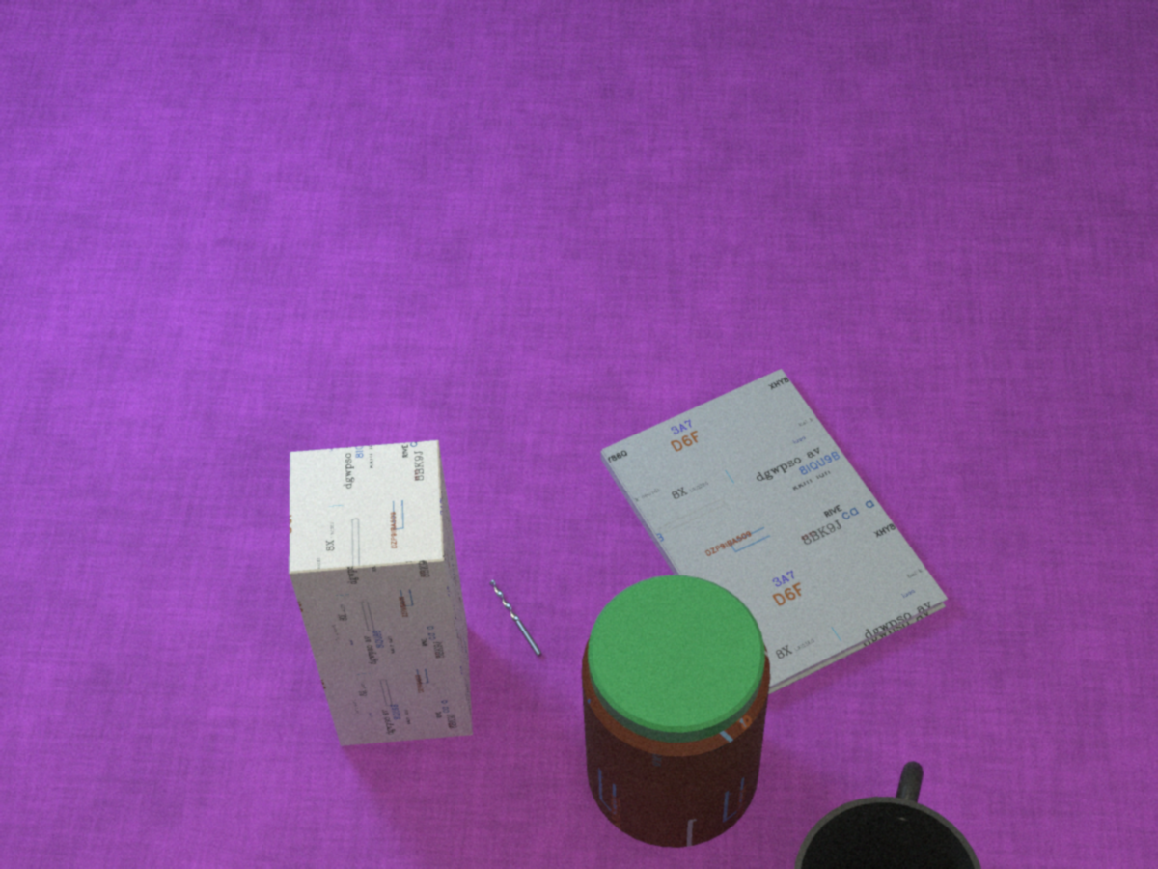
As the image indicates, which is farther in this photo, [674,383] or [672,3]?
[672,3]

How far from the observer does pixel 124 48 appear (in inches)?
52.34

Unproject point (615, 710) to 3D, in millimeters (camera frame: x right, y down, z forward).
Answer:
(17, 126, 895)

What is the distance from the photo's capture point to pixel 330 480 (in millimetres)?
909

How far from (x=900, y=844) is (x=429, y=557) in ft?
0.882

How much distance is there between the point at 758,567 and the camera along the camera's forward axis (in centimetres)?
107.7

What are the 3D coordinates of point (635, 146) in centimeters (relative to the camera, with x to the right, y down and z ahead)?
(3.7, -18.7, 126.7)

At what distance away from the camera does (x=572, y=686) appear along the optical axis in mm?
1050

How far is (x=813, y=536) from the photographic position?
3.566 feet

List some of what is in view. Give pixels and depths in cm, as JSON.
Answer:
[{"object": "jar", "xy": [675, 710], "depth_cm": 89.1}]

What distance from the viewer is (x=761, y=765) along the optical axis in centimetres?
102.1

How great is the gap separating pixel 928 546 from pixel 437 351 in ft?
1.034

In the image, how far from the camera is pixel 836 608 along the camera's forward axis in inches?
41.77

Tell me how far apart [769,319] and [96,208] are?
0.437 meters

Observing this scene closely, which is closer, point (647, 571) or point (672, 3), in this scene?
point (647, 571)

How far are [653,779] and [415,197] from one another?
1.549 ft

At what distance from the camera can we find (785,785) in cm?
101.5

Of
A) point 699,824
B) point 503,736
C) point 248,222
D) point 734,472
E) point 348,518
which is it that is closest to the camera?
point 348,518
